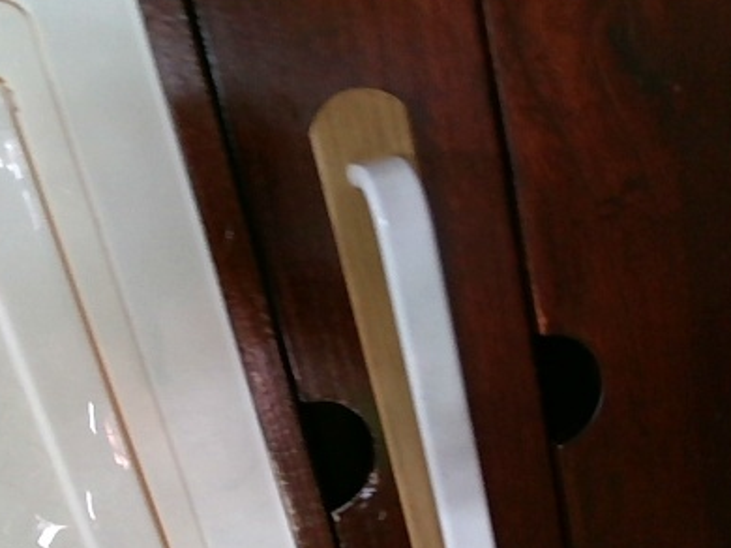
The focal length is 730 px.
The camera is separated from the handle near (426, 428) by 20.4 centimeters.
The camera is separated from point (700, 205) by 24.2 centimeters.
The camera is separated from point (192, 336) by 21.9 centimeters.
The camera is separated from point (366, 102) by 21.3 centimeters.
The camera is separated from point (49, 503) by 22.2 centimeters.
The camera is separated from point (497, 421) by 24.3 centimeters.
